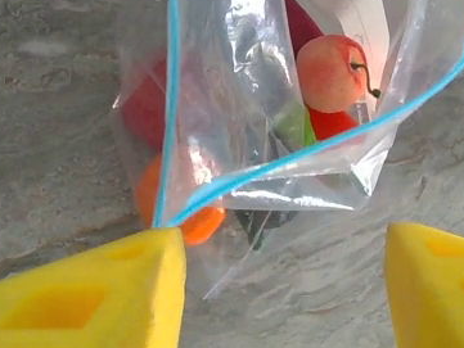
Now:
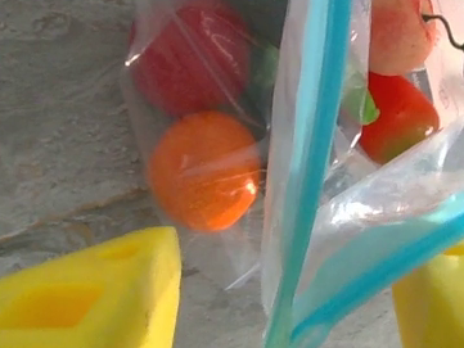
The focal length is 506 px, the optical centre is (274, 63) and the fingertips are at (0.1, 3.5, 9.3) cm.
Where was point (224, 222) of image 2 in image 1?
[198, 238]
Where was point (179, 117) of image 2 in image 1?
[159, 150]
